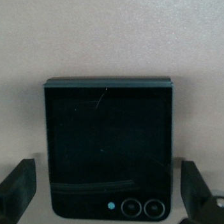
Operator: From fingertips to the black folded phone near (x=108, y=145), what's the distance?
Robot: About 32 mm.
